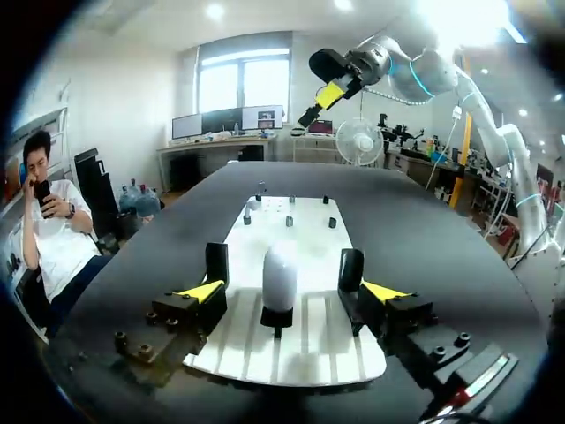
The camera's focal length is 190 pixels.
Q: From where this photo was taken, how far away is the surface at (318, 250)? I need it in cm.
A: 21.0
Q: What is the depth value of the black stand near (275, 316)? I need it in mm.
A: 108
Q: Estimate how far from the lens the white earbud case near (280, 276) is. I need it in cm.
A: 10.8
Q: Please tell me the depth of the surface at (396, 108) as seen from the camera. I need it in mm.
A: 2116
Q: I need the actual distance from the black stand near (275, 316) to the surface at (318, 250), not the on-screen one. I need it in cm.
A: 11.3
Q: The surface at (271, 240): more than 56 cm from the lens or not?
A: nope
